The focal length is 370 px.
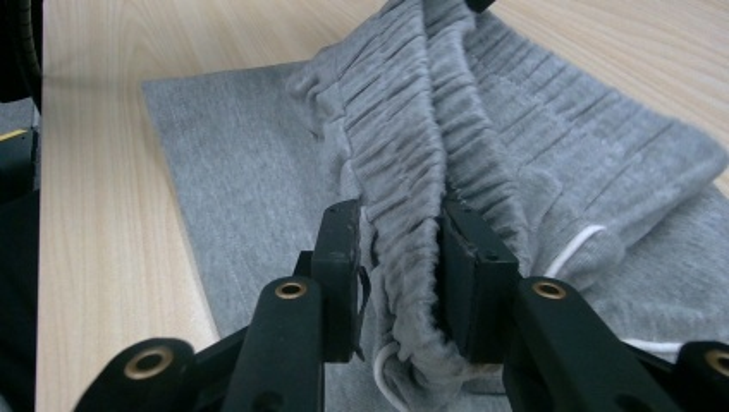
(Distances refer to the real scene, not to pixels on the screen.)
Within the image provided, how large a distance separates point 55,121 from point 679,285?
1.091ft

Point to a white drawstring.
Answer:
[568, 251]

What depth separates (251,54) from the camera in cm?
25.7

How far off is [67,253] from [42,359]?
5.0 cm

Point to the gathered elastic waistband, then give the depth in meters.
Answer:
[404, 162], 0.106 meters

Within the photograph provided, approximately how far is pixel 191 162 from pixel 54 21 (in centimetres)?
23.9

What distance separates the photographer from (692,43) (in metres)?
0.220

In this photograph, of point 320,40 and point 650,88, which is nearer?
point 650,88

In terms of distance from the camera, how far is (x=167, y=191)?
196 mm

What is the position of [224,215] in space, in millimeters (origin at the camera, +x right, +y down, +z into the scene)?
(-67, 4, 181)

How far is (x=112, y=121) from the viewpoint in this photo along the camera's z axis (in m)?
0.231

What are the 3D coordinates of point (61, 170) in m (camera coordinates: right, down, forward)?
(-0.172, -0.021, 0.211)

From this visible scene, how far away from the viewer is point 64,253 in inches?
7.06

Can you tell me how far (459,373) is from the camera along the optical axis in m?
0.085

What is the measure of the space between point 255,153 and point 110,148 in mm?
91

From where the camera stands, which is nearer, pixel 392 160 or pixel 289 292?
pixel 289 292

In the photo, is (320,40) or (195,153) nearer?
(195,153)

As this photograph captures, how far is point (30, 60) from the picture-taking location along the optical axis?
256mm

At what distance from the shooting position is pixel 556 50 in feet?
0.744
